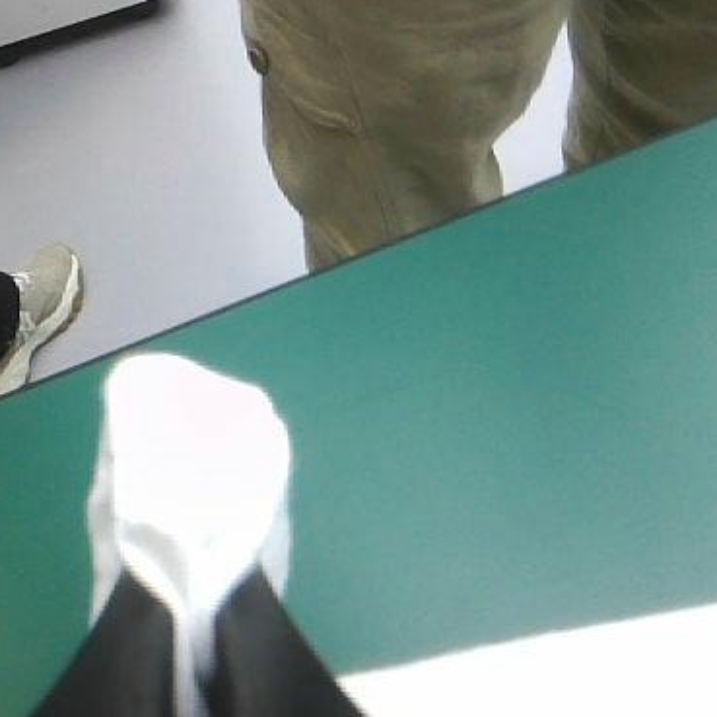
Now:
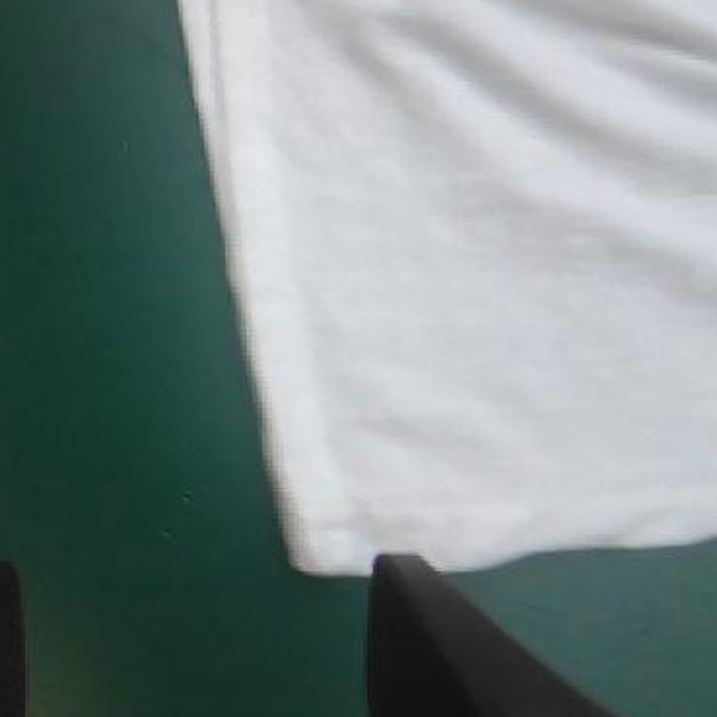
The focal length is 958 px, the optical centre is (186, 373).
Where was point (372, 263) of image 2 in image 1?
out of view
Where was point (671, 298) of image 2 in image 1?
out of view
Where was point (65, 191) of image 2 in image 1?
out of view
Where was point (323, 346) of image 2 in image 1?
out of view
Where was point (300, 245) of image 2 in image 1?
out of view
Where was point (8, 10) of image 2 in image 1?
out of view
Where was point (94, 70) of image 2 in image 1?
out of view
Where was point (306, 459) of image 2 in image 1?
out of view
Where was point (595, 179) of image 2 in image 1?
out of view
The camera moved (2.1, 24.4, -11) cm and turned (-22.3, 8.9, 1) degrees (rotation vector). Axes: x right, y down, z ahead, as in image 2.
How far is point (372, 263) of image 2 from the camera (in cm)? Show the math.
In image 1: out of view, so can't triangulate
Estimated depth ≈ 33.7 cm
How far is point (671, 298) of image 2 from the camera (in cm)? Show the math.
In image 1: out of view, so can't triangulate
Estimated depth ≈ 32.1 cm
